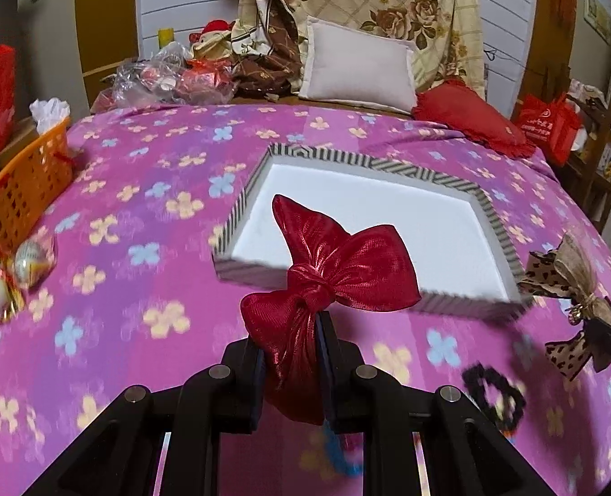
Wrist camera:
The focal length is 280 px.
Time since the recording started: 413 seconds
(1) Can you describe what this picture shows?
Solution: A black gripper holds a shiny red bow in front of a shallow white box on a bed with a purple floral sheet, with pillows and bags around it.
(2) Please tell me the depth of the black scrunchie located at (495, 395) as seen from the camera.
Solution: Its depth is about 0.183 m.
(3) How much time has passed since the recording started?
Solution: 413 seconds
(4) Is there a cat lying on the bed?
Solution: No, there is no cat on the bed.
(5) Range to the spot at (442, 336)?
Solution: 0.227 m from the camera.
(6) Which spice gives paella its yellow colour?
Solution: Saffron
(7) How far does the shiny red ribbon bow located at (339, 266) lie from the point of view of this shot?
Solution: The shiny red ribbon bow located at (339, 266) sits about 0.122 m away.
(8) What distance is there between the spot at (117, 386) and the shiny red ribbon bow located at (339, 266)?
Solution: Just about 0.199 m.
